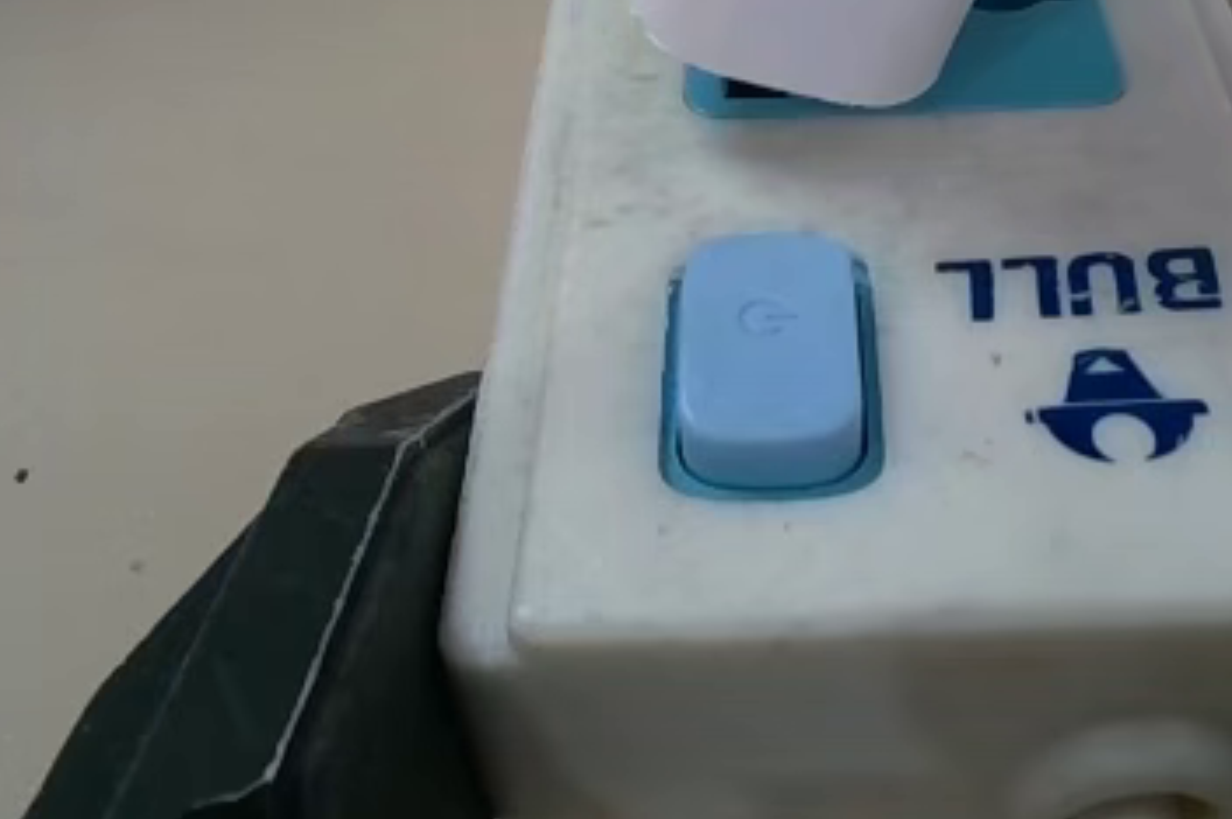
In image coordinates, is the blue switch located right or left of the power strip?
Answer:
left
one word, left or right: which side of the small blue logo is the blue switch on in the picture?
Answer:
left
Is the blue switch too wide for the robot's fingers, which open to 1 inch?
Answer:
no
